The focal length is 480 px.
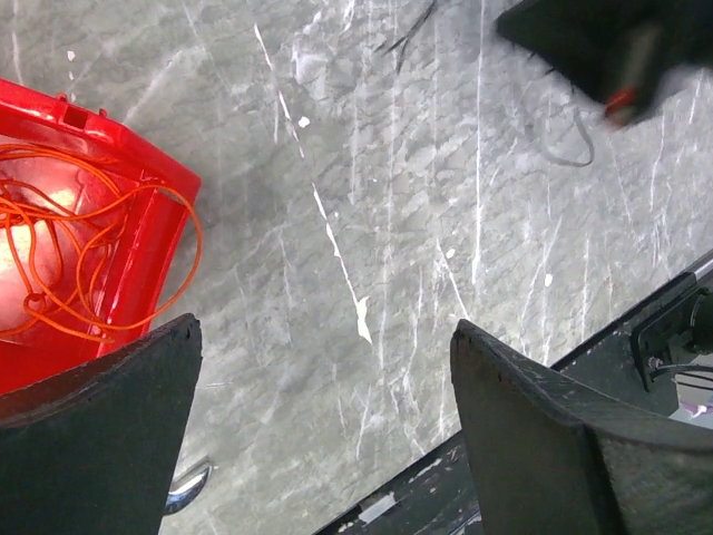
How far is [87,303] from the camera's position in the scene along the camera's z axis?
242mm

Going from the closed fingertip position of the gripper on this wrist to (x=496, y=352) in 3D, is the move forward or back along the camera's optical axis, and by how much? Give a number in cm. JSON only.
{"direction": "back", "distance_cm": 4.0}

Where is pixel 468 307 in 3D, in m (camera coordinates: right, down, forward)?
(0.086, 0.030, 0.371)

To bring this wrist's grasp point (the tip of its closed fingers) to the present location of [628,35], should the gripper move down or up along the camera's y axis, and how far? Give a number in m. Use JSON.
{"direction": "up", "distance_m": 0.112}

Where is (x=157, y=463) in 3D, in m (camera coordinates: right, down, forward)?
(-0.047, 0.047, 0.112)

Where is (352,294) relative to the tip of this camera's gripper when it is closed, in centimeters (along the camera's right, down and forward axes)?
(0.7, 0.0, 17.5)

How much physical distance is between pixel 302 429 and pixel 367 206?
0.153 metres

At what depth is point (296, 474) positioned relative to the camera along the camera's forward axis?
315 mm

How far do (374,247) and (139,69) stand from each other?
176mm

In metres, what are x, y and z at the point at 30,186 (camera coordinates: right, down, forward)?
(-0.161, -0.040, 0.232)

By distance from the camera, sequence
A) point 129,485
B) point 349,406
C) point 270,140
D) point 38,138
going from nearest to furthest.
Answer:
point 129,485, point 38,138, point 270,140, point 349,406

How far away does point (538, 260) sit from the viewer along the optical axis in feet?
1.319

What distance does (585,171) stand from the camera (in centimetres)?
42.1

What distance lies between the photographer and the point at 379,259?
0.331 meters

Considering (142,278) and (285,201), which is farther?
(285,201)

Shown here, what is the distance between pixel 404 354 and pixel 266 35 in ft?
0.749

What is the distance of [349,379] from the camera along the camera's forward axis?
32.8 centimetres

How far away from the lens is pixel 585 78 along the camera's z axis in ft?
0.772

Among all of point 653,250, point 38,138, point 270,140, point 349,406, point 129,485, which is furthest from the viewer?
point 653,250

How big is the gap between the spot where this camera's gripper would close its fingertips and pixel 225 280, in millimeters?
152

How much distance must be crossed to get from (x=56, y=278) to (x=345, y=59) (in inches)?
8.40

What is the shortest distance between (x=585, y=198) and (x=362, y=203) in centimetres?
22.1

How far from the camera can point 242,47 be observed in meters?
0.278

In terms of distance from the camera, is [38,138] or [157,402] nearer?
[157,402]

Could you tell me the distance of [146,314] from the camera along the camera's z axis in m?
0.230

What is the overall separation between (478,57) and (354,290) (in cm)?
19.7
